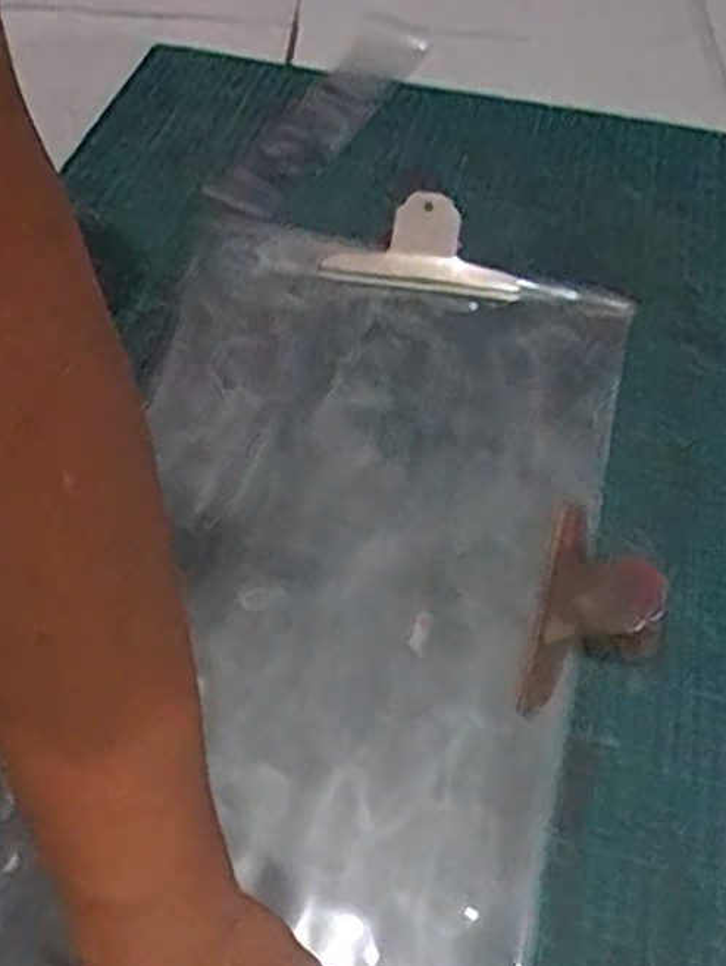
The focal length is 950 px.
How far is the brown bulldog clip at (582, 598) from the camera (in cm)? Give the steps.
Edge pixels: (579, 505), (532, 715)
Real size ≈ 12.0 cm
Size in pixels = √((579 - 532)² + (715 - 505)²) = 215 px
Depth = focal length × real size / size in pixels = 950 × 12.0 / 215 = 53.0 cm
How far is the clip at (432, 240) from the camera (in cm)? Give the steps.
Edge pixels: (321, 261), (521, 290)
Real size ≈ 14.3 cm
Size in pixels = √((521 - 321)² + (290 - 261)²) = 202 px
Depth = focal length × real size / size in pixels = 950 × 14.3 / 202 = 67.3 cm
